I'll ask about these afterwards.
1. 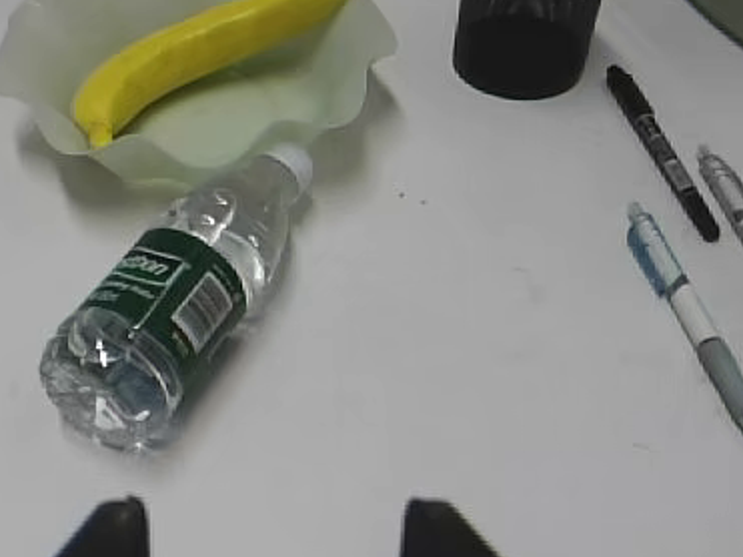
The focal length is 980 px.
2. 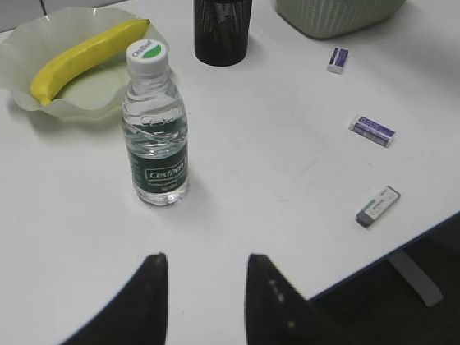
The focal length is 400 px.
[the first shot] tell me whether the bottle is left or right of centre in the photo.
Left
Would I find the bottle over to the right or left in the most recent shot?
Left
